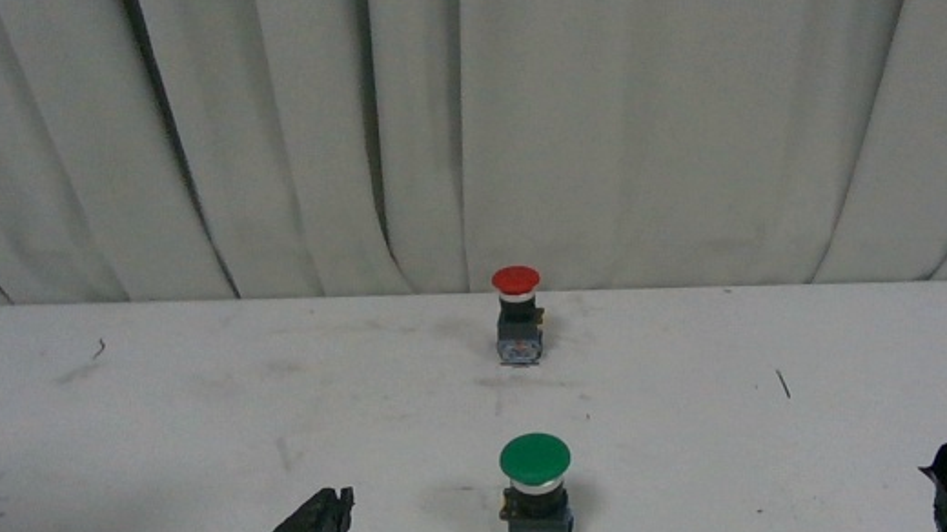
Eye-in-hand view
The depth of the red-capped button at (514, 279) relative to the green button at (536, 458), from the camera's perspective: farther.
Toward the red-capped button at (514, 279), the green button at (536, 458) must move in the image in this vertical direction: up.
